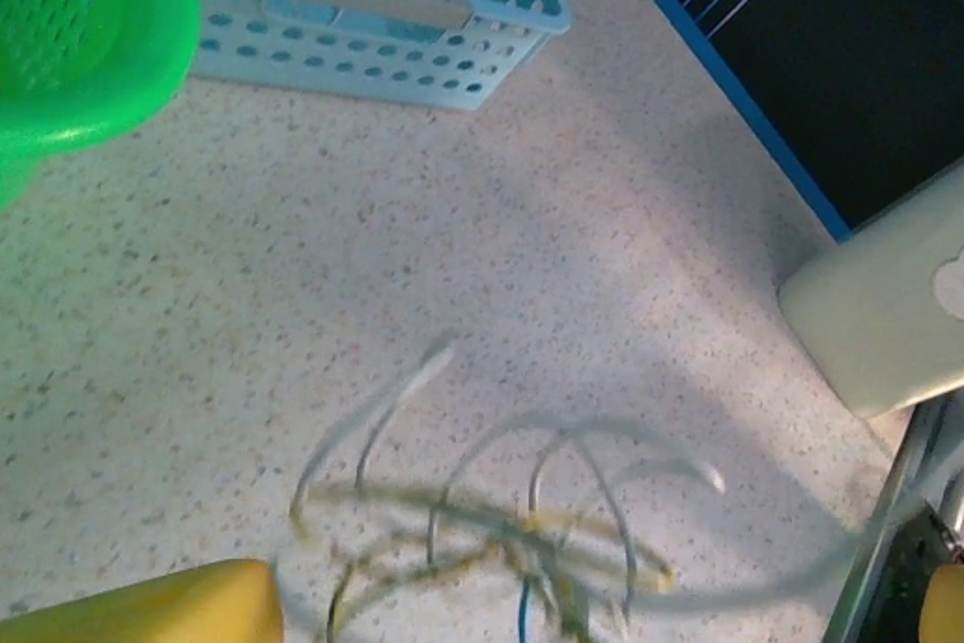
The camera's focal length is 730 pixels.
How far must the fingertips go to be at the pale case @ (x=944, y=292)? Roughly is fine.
Looks like 42 centimeters.
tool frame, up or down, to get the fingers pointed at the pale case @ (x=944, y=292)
You'd move down.
